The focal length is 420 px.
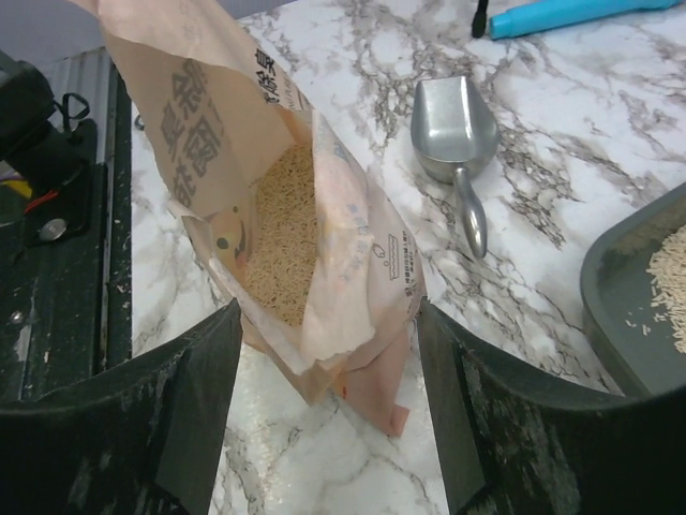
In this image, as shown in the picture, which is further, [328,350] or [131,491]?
[328,350]

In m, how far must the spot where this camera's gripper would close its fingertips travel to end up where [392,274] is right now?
0.077

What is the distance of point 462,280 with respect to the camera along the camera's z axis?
0.353m

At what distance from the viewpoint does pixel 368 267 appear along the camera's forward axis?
0.162 m

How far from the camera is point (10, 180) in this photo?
513mm

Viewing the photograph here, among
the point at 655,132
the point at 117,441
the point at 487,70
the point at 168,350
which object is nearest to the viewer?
the point at 117,441

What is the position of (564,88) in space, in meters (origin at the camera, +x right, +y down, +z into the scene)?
(0.241, -0.188, 0.459)

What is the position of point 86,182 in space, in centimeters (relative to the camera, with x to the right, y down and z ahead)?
(-30.2, -8.9, 48.4)

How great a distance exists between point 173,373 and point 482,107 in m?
0.414

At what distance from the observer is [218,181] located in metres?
0.248

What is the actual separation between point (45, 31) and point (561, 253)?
2.535 ft

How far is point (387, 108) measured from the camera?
19.03 inches

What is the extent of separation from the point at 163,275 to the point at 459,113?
0.343m

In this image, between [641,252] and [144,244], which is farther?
[144,244]

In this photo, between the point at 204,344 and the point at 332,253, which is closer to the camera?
the point at 204,344

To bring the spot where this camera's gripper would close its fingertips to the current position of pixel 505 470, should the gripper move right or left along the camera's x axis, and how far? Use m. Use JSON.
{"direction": "right", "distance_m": 0.034}

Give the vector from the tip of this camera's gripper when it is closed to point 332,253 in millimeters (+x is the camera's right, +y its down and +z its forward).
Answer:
(1, -22, 16)

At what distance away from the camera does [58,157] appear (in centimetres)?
46.5

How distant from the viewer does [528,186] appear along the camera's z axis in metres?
0.395

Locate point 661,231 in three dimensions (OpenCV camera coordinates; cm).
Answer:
(25.0, -2.3, 32.9)

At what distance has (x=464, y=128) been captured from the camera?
44.3 centimetres

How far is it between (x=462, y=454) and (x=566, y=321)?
26.5 cm

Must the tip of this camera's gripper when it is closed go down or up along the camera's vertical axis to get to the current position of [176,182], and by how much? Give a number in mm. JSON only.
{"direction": "up", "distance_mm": 58}

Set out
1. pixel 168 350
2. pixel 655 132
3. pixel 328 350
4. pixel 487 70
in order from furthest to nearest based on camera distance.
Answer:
pixel 487 70 > pixel 655 132 > pixel 328 350 > pixel 168 350

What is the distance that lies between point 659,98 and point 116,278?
22.95 inches

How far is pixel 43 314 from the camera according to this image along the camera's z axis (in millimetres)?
400

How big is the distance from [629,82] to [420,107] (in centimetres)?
22.9
